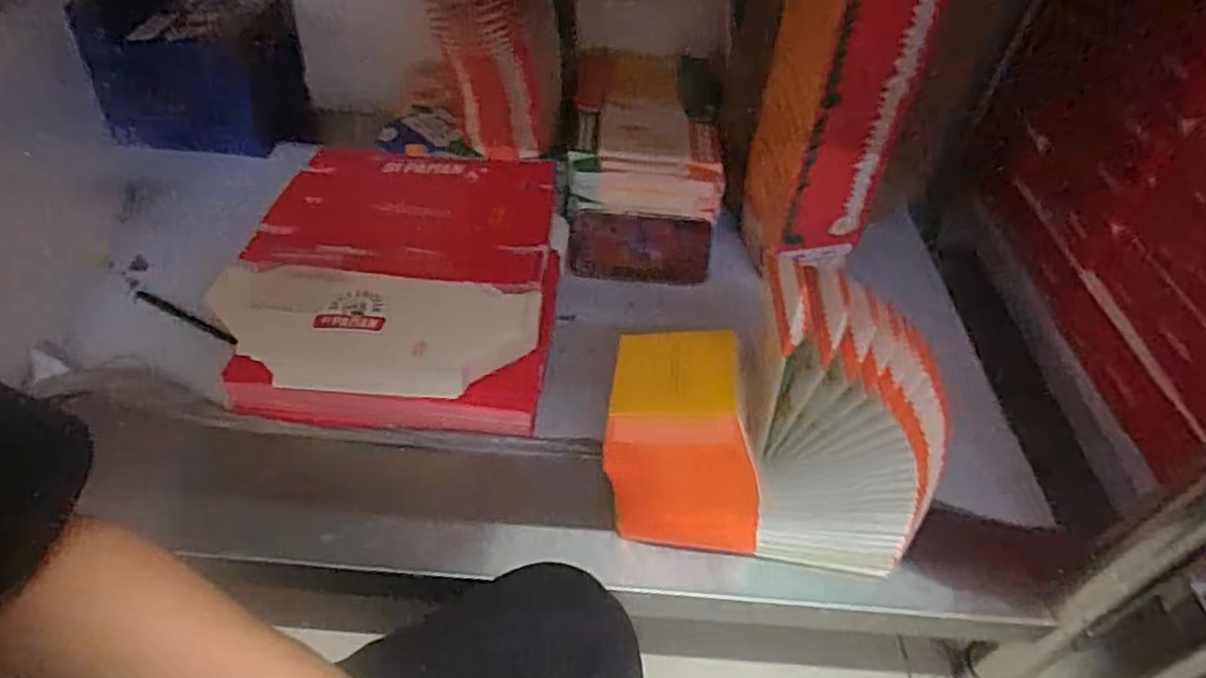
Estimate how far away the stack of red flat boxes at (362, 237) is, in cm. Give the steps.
Opposite edges: (209, 291), (557, 291)
True size parallel to the image plane ≈ 37.3 cm
Size in pixels = 557 - 209 = 348 px
Focal length ≈ 700 px
Depth = focal length × true size / size in pixels = 700 × 37.3 / 348 = 75.0 cm
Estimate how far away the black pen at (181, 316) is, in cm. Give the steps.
Opposite edges: (135, 291), (237, 342)
True size parallel to the image plane ≈ 12.2 cm
Size in pixels = √((237 - 135)² + (342 - 291)²) = 114 px
Depth = focal length × true size / size in pixels = 700 × 12.2 / 114 = 74.9 cm
